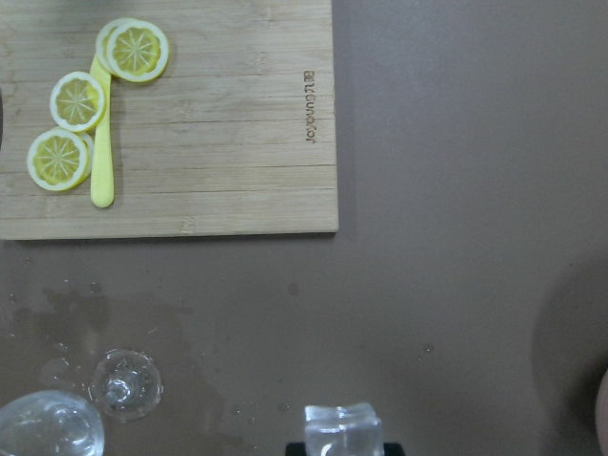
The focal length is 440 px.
Looking through the camera, the spot at [281, 14] is about 42.7 cm away.
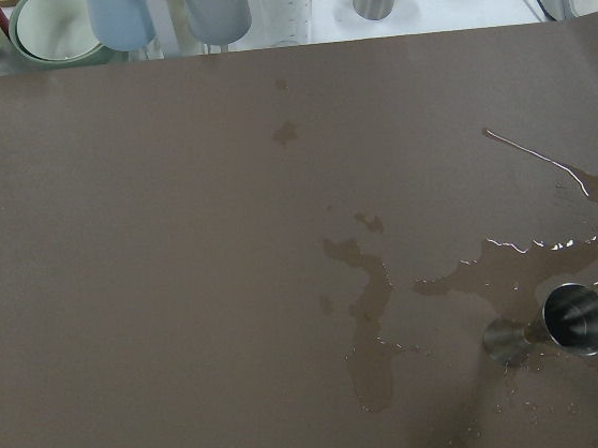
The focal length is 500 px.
Looking through the camera, the spot at [446, 119] is about 51.6 cm away.
